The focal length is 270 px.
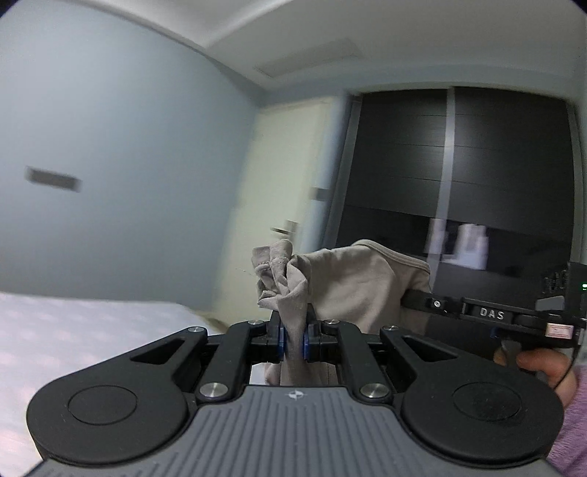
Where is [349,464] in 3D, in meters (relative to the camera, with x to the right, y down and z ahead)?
(0.010, 0.041, 0.037)

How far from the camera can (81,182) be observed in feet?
4.245

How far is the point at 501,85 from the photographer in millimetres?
1132

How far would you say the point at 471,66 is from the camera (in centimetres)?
124.1

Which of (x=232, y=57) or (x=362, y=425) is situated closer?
(x=362, y=425)

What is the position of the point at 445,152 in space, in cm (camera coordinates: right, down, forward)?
(90.6, -55.3, 139.6)

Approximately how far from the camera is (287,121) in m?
2.072

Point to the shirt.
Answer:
[352,286]

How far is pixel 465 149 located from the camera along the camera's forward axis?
1.315 m

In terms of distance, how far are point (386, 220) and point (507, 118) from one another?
1.075 meters

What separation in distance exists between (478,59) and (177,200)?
2.359 metres

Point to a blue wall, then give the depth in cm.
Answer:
(121,154), 146.5 cm

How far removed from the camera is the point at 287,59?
70.11 inches

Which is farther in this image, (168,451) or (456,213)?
(456,213)

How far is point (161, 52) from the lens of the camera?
4.792 feet

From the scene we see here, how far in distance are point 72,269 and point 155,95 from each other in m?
1.329

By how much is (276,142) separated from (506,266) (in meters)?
1.885

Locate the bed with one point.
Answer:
(73, 330)

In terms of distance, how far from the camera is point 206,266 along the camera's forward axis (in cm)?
212.7

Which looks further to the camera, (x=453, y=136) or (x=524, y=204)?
(x=453, y=136)
